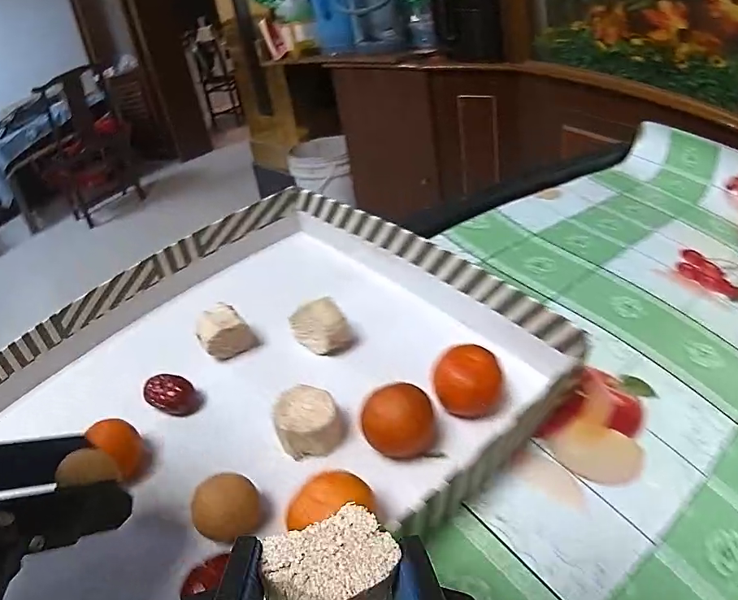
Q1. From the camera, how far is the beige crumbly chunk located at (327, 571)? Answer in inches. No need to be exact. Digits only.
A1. 4

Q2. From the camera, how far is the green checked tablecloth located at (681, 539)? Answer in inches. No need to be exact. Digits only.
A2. 6

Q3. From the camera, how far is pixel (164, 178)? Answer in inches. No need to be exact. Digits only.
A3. 124

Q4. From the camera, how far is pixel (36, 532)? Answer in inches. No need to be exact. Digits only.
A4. 4

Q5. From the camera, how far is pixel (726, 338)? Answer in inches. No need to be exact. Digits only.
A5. 10

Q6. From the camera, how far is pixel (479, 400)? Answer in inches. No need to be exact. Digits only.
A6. 8

